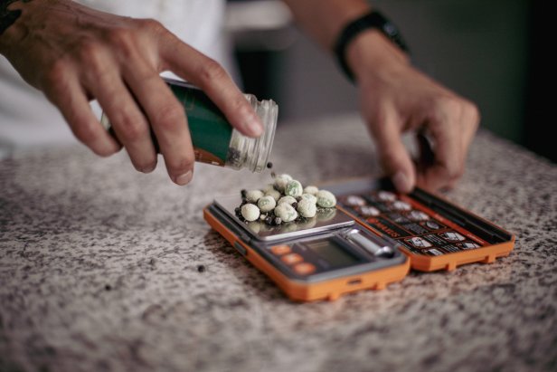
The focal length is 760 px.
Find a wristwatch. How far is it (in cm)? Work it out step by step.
Pixel: (359, 28)
Endpoints: (335, 51), (393, 23)
Span in pixels = sqrt((393 - 335)**2 + (51 - 23)**2) = 64 px
Actual span ~ 5.3 cm
Distance from the camera = focal length * actual span / span in pixels = 760 * 5.3 / 64 = 62.9 cm
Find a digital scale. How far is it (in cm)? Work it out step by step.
Pixel: (361, 239)
Endpoints: (217, 231), (513, 236)
Span in pixels = sqrt((513 - 217)**2 + (236 - 231)**2) = 296 px
Actual span ~ 15.9 cm
Distance from the camera = focal length * actual span / span in pixels = 760 * 15.9 / 296 = 40.8 cm
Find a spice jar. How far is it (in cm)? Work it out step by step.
Pixel: (220, 130)
Endpoints: (102, 114), (270, 147)
Span in pixels = sqrt((270 - 102)**2 + (147 - 114)**2) = 171 px
Actual span ~ 9.1 cm
Distance from the camera = focal length * actual span / span in pixels = 760 * 9.1 / 171 = 40.4 cm
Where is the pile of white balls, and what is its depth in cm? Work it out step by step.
Pixel: (283, 202)
Endpoints: (236, 208), (334, 196)
Span in pixels = sqrt((334 - 236)**2 + (208 - 196)**2) = 99 px
Actual span ~ 5.5 cm
Distance from the camera = focal length * actual span / span in pixels = 760 * 5.5 / 99 = 42.2 cm
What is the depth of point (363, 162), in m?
0.590
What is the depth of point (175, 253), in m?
0.424
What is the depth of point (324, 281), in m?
0.369
